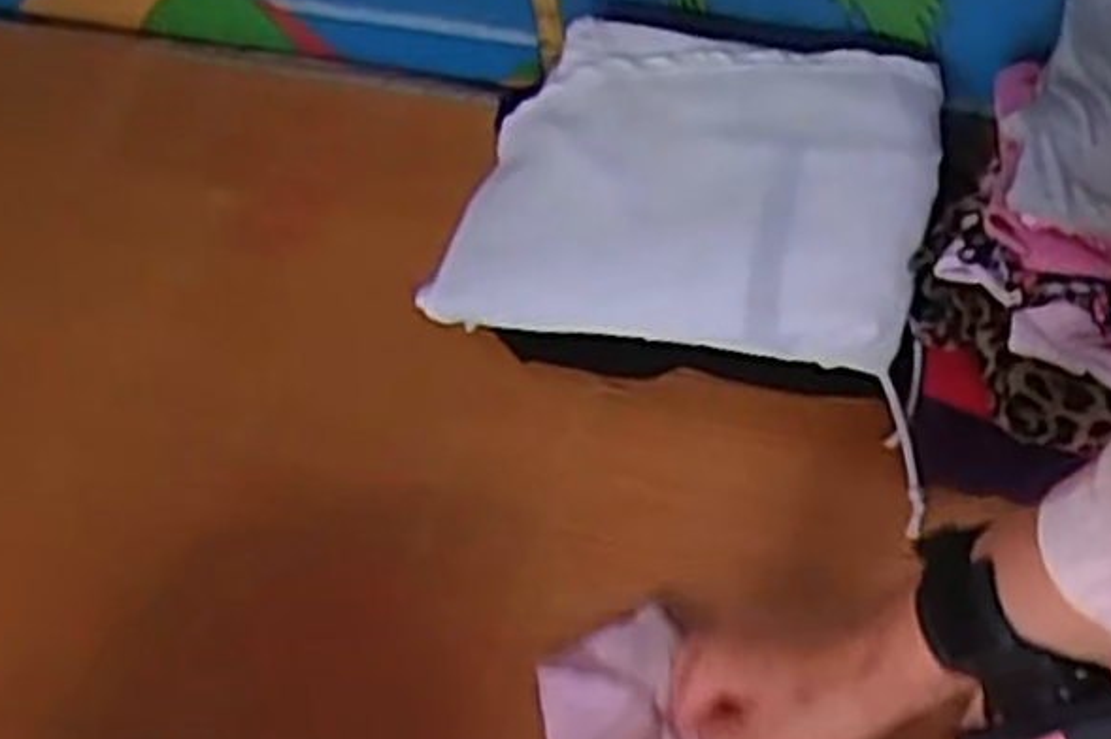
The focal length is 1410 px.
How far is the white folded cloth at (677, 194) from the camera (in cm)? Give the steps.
Endpoints: (479, 184), (925, 234)
Real size ≈ 23.5 cm
Size in pixels = √((925 − 479)² + (234 − 184)²) = 449 px
Distance = focal length × real size ÷ size in pixels = 1410 × 23.5 ÷ 449 = 73.8 cm
